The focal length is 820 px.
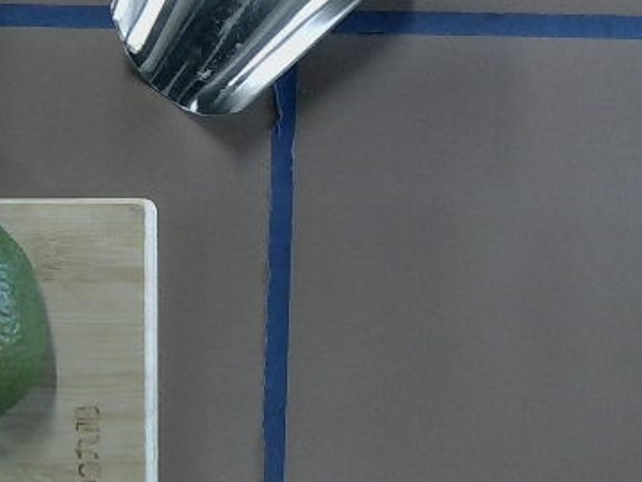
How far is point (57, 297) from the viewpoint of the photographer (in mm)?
338

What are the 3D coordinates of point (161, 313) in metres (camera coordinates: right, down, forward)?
(-0.069, 0.031, 0.353)

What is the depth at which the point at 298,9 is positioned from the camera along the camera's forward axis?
333 mm

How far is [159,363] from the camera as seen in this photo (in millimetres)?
353

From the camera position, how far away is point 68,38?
352mm

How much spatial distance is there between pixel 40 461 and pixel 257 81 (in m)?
0.182

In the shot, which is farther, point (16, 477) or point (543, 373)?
point (543, 373)

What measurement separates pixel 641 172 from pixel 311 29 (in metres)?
0.154

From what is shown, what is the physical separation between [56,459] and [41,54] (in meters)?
0.174

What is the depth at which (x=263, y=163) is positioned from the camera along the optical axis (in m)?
0.356

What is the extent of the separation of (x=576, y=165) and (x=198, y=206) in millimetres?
163

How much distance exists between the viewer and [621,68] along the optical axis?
36.4cm

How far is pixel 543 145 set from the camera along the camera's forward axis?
36.2 centimetres

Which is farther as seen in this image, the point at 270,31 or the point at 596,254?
the point at 596,254

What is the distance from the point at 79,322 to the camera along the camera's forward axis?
0.338 metres

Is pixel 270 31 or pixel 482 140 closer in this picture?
pixel 270 31

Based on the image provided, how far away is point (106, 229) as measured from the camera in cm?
33.9

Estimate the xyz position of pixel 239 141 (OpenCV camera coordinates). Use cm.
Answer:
(-3.5, -4.3, 35.6)

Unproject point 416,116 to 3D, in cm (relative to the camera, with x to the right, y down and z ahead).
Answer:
(4.1, -5.4, 36.0)

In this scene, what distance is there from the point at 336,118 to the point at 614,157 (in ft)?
0.392
